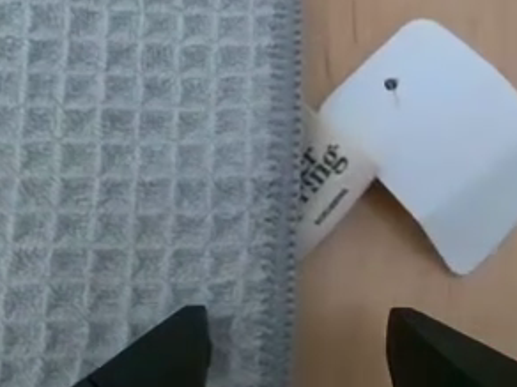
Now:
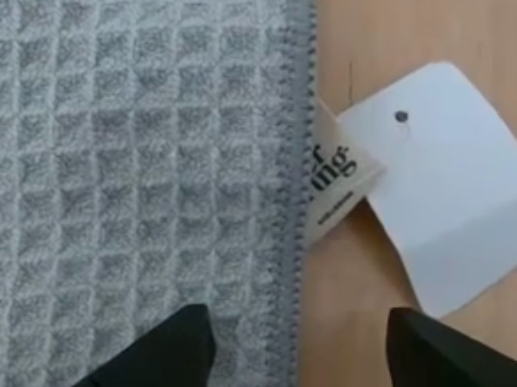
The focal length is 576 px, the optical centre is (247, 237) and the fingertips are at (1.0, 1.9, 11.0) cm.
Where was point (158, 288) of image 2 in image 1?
[153, 287]
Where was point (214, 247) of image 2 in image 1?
[208, 247]
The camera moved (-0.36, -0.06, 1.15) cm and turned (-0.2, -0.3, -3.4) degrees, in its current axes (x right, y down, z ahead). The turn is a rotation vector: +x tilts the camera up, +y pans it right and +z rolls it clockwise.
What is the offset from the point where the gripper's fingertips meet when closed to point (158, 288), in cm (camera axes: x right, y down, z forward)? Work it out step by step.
Same point in image 1: (153, 287)
Lens distortion: small
Corrected for the turn = (153, 287) rotated by (0.2, 0.3, 3.4) degrees = (153, 279)
Disparity in y = 279 - 288 = -9 px, too small to triangulate
Depth by eye ≈ 11.0 cm
Right of the camera = (x - centre x) * depth / focal length = (158 - 247) * 11.0 / 576 = -1.7 cm
Down from the camera = (y - centre y) * depth / focal length = (288 - 237) * 11.0 / 576 = 1.0 cm
Offset = (right, down, depth) - fingertips = (-1.7, 1.0, 11.0) - (1.0, 1.9, 11.0) = (-2.7, -0.9, 0.0) cm
Would the fingertips close on that exact spot? maybe
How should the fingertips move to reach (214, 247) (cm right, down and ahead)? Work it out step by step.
Same point in image 1: (208, 247)
Lens distortion: small, but the shift is too small to rely on once the turn is undone
Depth by eye ≈ 11.1 cm
Right of the camera = (x - centre x) * depth / focal length = (214 - 247) * 11.1 / 576 = -0.6 cm
Down from the camera = (y - centre y) * depth / focal length = (247 - 237) * 11.1 / 576 = 0.2 cm
Offset = (right, down, depth) - fingertips = (-0.6, 0.2, 11.1) - (1.0, 1.9, 11.0) = (-1.6, -1.7, 0.1) cm
Would the fingertips close on that exact spot? maybe
